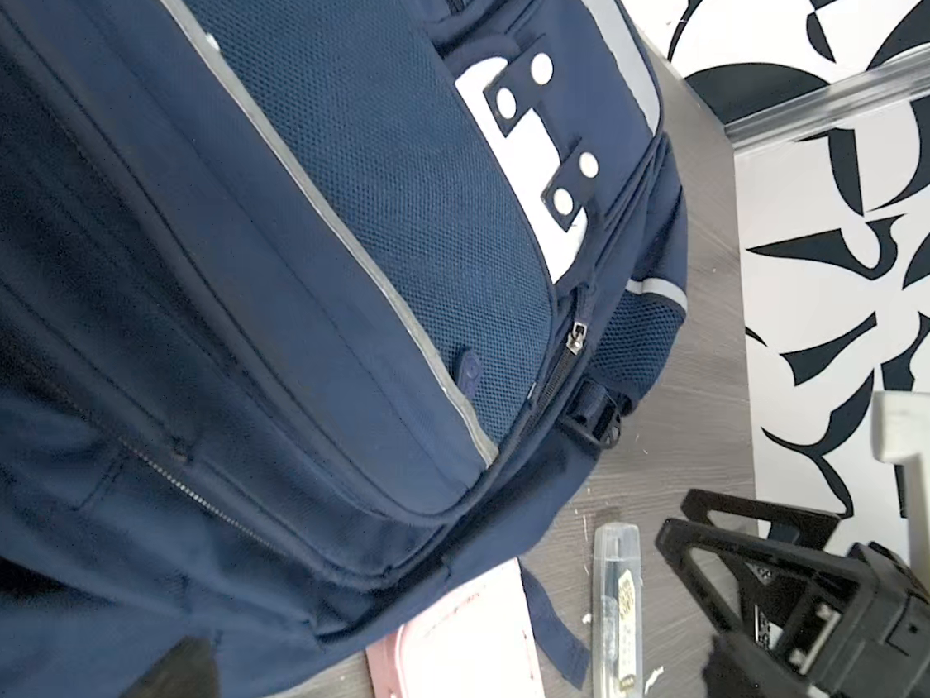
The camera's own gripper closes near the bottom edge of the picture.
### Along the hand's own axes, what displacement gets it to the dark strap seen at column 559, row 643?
Right: 0.072 m, down: 0.227 m, forward: 0.180 m

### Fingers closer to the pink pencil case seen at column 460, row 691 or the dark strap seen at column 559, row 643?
Nearer: the pink pencil case

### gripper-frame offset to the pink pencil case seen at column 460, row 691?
Right: 0.006 m, down: 0.156 m, forward: 0.102 m

